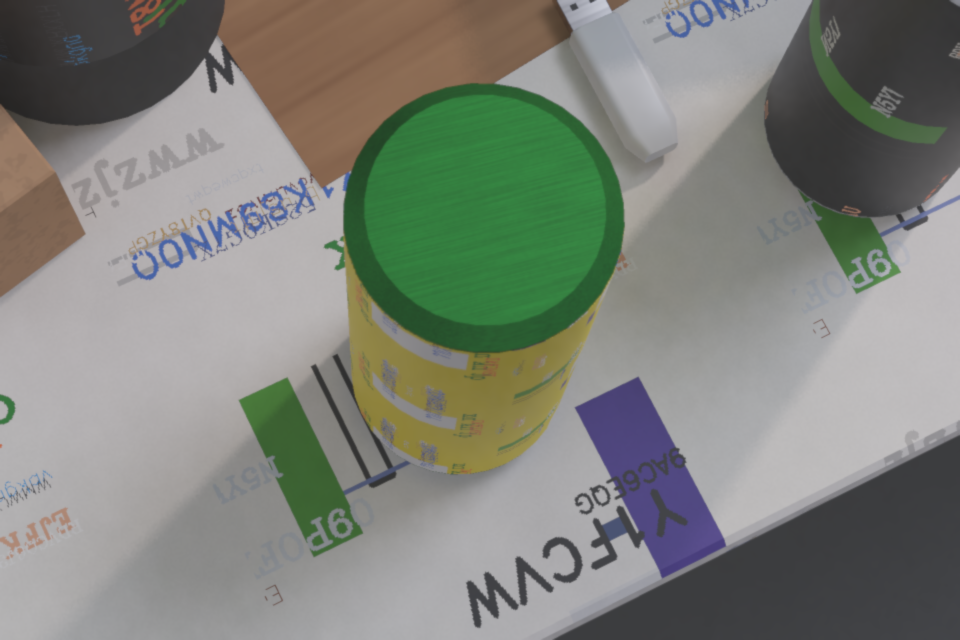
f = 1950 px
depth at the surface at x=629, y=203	50.5 cm.
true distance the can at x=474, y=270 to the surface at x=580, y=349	5.9 cm.
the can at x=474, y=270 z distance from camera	35.9 cm.
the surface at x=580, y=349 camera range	41.1 cm.
